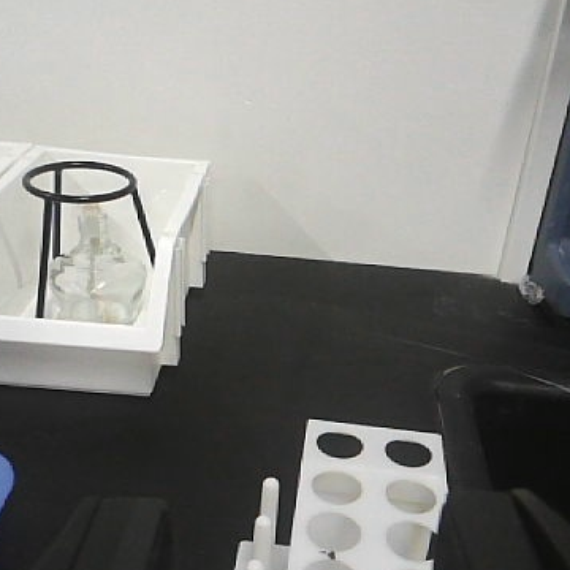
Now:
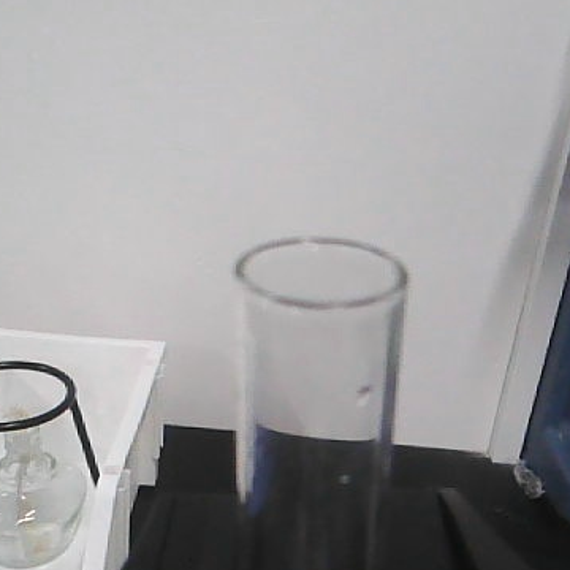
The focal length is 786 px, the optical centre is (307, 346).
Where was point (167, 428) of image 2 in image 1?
[210, 251]
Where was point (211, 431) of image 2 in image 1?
[249, 255]
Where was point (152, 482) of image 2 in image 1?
[200, 284]
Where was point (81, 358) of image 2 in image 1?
[138, 174]
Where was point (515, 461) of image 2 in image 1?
[521, 279]
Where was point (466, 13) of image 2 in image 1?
out of view
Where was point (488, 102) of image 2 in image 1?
out of view
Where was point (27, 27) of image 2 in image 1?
out of view
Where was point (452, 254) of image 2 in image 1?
[465, 83]
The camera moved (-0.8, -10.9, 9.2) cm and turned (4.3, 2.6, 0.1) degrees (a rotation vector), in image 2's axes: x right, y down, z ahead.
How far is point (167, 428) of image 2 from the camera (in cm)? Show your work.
In image 1: (210, 251)
Lens distortion: small
With the camera's turn undone = (210, 251) rotated by (-4.3, -2.6, -0.1) degrees = (174, 310)
Shift in y = 310 - 428 = -118 px
Pixels from centre = 310 - 346 = -36 px
Depth = (focal length * move down - pixels from centre * move ahead) / shift = (786 * (-10.9) - (-36) * 9.2) / (-118) = (-8567.4 - (-331.2)) / (-118) = -8236.2 / (-118) = 69.8 cm
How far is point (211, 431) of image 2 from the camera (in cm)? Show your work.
In image 1: (249, 255)
Lens distortion: small
With the camera's turn undone = (249, 255) rotated by (-4.3, -2.6, -0.1) degrees = (213, 314)
Shift in y = 314 - 431 = -117 px
Pixels from centre = 314 - 346 = -32 px
Depth = (focal length * move down - pixels from centre * move ahead) / shift = (786 * (-10.9) - (-32) * 9.2) / (-117) = (-8567.4 - (-294.4)) / (-117) = -8273 / (-117) = 70.7 cm
